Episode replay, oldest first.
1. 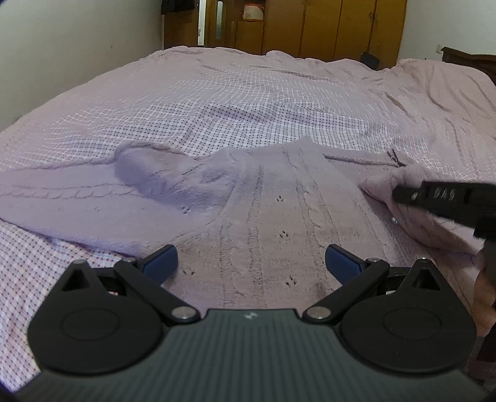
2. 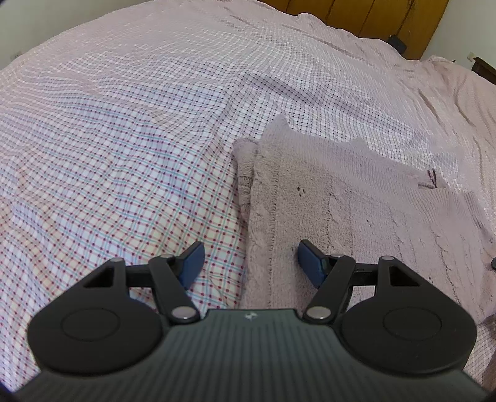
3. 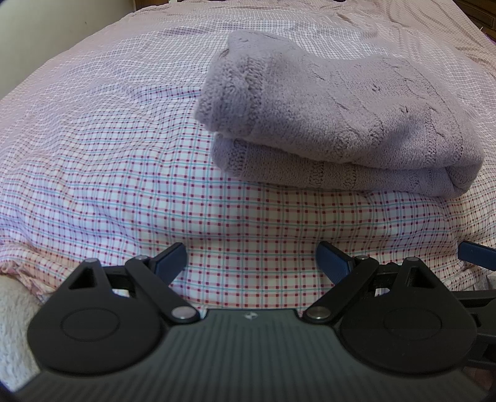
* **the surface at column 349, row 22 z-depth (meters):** 0.558
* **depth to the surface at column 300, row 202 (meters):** 0.161
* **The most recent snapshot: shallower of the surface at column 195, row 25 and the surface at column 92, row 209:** surface at column 92, row 209
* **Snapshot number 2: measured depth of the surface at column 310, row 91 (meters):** 0.323
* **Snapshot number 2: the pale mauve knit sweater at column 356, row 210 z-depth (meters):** 0.218
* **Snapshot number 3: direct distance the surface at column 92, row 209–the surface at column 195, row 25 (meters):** 0.481
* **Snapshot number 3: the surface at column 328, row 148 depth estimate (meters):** 0.116
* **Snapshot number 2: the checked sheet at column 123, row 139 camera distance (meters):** 0.196
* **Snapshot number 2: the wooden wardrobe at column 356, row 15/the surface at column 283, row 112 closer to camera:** surface at column 283, row 112
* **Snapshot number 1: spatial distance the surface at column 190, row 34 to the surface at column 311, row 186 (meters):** 2.967
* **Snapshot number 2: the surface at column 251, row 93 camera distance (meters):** 0.281
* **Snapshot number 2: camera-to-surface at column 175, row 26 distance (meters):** 0.430
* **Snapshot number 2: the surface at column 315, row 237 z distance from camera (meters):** 0.188
